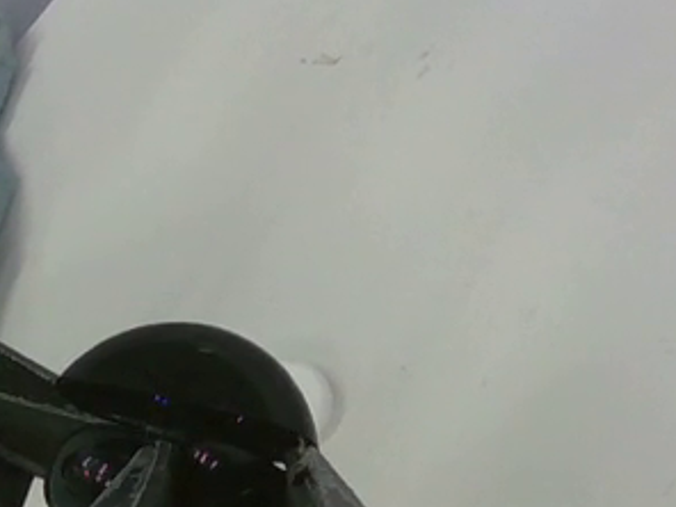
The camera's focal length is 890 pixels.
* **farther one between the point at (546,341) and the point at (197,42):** The point at (197,42)
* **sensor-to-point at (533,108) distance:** 21 in
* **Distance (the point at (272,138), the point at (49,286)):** 7 in
